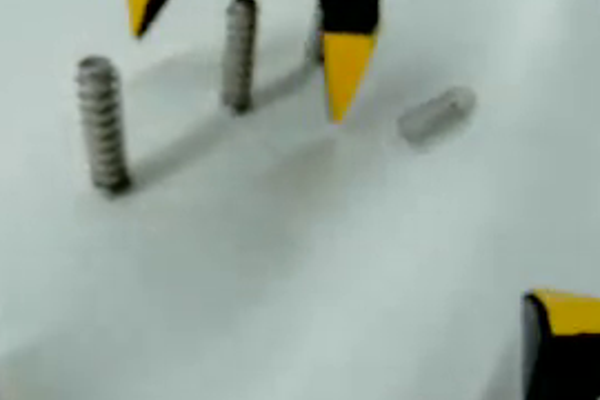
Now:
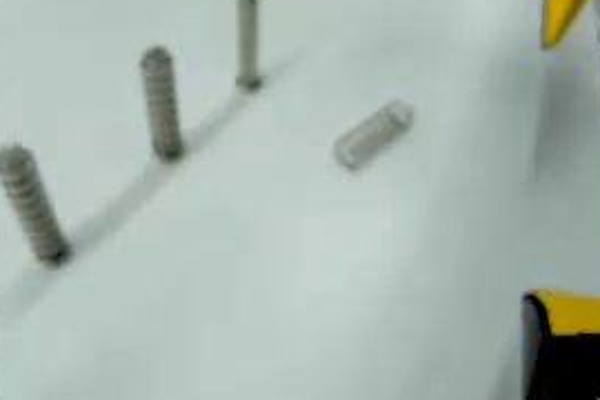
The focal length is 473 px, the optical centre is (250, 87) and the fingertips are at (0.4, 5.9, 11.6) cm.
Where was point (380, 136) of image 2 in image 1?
[440, 119]
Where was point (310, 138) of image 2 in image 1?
[373, 113]
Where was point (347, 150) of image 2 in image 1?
[408, 128]
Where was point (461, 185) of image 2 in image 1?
[514, 176]
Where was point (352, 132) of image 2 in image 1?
[414, 112]
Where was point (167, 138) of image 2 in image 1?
[239, 91]
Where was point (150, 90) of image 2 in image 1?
[231, 37]
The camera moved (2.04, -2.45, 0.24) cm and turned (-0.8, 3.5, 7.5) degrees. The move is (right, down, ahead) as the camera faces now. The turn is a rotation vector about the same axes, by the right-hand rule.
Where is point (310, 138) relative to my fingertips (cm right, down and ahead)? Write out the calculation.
In image 1: (373, 113)
Lens distortion: small
Corrected for the turn = (373, 113) rotated by (0.8, -3.5, -7.5) degrees = (344, 92)
Shift in y = 92 - 138 = -46 px
Pixels from centre = 92 - 87 = 5 px
Depth = (focal length * move down - pixels from centre * move ahead) / shift = (473 * (-2.45) - 5 * 0.24) / (-46) = (-1158.85 - 1.2) / (-46) = -1160.05 / (-46) = 25.2 cm
Right of the camera = (x - centre x) * depth / focal length = (310 - 250) * 25.2 / 473 = 3.2 cm
Down from the camera = (y - centre y) * depth / focal length = (138 - 87) * 25.2 / 473 = 2.7 cm
Offset = (right, down, depth) - fingertips = (3.2, 2.7, 25.2) - (0.4, 5.9, 11.6) = (2.8, -3.2, 13.6) cm
Is that point where the fingertips would close? no
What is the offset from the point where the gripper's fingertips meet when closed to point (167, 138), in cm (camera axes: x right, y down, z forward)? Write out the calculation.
In image 1: (239, 91)
Lens distortion: small
Corrected for the turn = (239, 91) rotated by (0.8, -3.5, -7.5) degrees = (210, 88)
Shift in y = 88 - 138 = -50 px
Pixels from centre = 88 - 87 = 1 px
Depth = (focal length * move down - pixels from centre * move ahead) / shift = (473 * (-2.45) - 1 * 0.24) / (-50) = (-1158.85 - 0.24) / (-50) = -1159.09 / (-50) = 23.2 cm
Right of the camera = (x - centre x) * depth / focal length = (167 - 250) * 23.2 / 473 = -4.1 cm
Down from the camera = (y - centre y) * depth / focal length = (138 - 87) * 23.2 / 473 = 2.5 cm
Offset = (right, down, depth) - fingertips = (-4.1, 2.5, 23.2) - (0.4, 5.9, 11.6) = (-4.5, -3.4, 11.6) cm
Is that point where the fingertips would close? no
